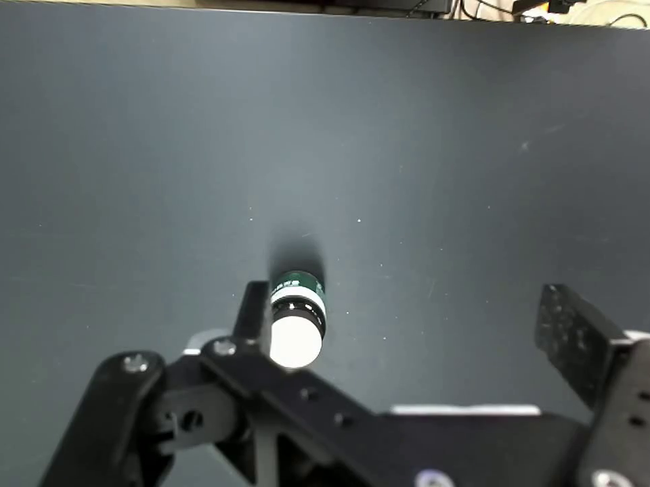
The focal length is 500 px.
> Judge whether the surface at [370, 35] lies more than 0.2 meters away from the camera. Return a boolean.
true
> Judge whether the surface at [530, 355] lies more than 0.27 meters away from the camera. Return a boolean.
true
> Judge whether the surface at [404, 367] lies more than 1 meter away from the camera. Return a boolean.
false
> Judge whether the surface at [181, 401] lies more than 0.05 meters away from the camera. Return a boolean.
true
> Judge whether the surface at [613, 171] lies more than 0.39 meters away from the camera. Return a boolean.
true
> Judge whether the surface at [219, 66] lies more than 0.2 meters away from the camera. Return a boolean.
true
